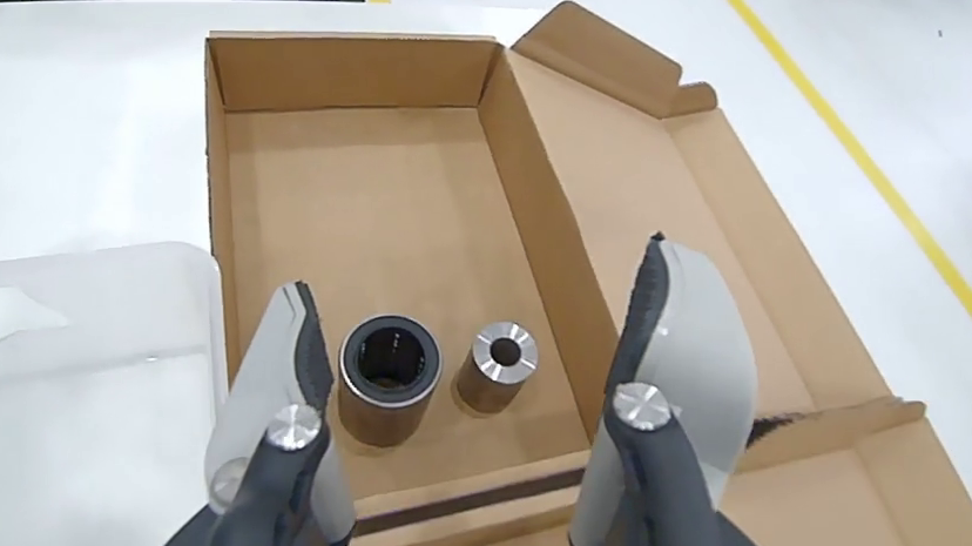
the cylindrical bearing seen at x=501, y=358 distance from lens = 33.3 cm
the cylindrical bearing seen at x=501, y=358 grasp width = 3.5 cm
